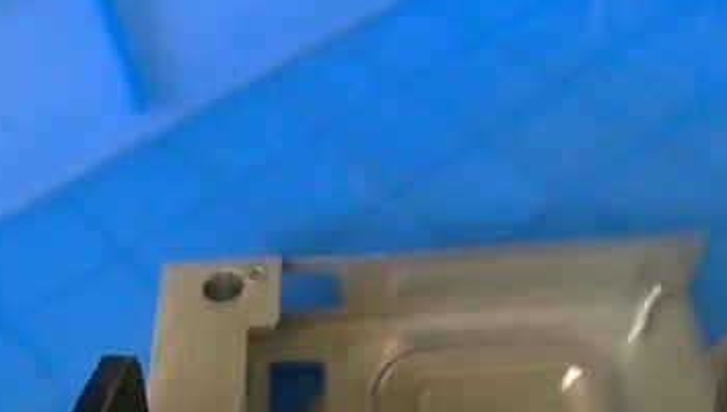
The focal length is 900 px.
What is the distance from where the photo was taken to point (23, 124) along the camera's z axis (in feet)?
0.855

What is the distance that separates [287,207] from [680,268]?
0.370ft

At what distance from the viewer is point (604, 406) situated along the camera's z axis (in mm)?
201

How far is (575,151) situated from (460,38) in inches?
2.70

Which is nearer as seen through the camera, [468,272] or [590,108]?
[468,272]

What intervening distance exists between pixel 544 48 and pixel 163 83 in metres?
0.128

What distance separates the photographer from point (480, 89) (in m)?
0.301

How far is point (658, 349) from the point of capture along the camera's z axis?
0.210m

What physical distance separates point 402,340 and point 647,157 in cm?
10.7

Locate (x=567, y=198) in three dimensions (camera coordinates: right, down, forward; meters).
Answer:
(0.059, -0.002, 0.263)

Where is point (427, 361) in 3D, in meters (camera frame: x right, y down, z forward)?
(0.015, 0.038, 0.213)

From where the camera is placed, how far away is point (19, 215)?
272 mm

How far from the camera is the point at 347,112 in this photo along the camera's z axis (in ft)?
0.977

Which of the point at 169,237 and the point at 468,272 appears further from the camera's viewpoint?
the point at 169,237

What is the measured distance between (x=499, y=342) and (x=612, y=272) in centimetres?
3.2

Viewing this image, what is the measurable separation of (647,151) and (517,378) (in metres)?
0.101

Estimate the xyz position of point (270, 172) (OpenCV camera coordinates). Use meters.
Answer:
(-0.028, -0.010, 0.280)

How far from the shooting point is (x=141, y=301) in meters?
0.246

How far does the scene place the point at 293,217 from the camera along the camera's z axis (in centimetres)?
26.5

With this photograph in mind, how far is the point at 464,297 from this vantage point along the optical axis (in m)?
0.216
